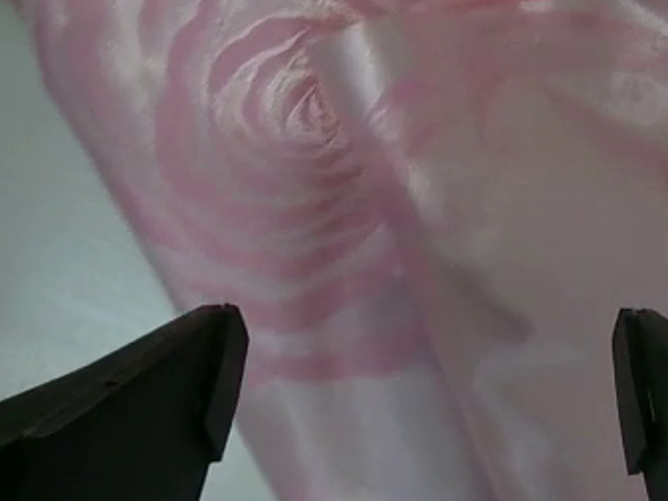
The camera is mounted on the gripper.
- the cloth near <456, 153> depth (from camera): 19 cm
- the surface at <244, 98> depth from viewpoint: 20 cm
- the surface at <631, 218> camera depth: 20 cm
